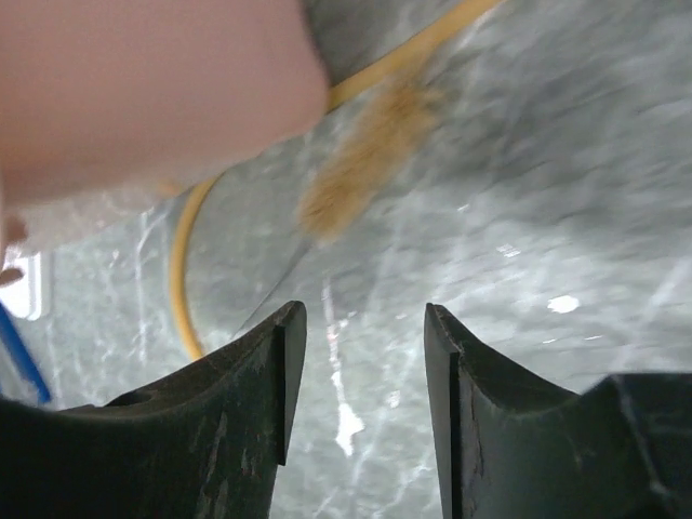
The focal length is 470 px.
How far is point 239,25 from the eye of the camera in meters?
0.153

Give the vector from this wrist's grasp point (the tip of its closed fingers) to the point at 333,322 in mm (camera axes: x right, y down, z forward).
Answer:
(-12, 16, 103)

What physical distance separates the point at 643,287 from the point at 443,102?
0.100m

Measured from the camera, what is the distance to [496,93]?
0.546 feet

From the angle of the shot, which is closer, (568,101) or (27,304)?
(568,101)

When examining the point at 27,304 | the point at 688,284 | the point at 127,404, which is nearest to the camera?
the point at 127,404

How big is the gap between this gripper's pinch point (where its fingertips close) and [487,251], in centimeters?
6.8

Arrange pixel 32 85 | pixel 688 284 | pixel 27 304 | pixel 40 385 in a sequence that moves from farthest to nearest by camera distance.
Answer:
pixel 40 385, pixel 27 304, pixel 688 284, pixel 32 85

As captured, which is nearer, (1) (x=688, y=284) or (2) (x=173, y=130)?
(2) (x=173, y=130)

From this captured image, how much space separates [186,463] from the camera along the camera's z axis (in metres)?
0.063

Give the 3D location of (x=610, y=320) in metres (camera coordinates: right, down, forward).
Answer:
(0.100, 0.023, 0.169)

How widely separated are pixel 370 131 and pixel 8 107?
0.135 m

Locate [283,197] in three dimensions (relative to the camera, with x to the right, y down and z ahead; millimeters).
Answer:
(-31, -32, 242)

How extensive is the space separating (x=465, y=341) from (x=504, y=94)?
0.103 meters

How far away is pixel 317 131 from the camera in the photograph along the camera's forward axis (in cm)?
21.7

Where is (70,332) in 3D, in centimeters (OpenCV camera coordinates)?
(-25.0, 6.6, 44.6)

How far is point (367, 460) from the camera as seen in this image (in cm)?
27.3

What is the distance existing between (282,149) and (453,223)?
9.4 centimetres

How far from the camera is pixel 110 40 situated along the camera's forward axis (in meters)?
0.110

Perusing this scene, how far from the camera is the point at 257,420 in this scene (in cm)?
9.6

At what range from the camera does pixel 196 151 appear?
14.0 cm

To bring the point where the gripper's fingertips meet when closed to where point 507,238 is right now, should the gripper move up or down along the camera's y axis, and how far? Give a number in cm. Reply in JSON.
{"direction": "up", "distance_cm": 2.6}

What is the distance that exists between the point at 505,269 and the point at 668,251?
58mm

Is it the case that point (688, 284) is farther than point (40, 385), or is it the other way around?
point (40, 385)

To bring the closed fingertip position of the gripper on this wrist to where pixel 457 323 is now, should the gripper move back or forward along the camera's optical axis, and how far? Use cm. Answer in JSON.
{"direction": "back", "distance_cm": 2.9}

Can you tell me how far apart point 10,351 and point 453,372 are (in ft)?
1.910

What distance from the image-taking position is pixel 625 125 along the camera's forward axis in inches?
5.76
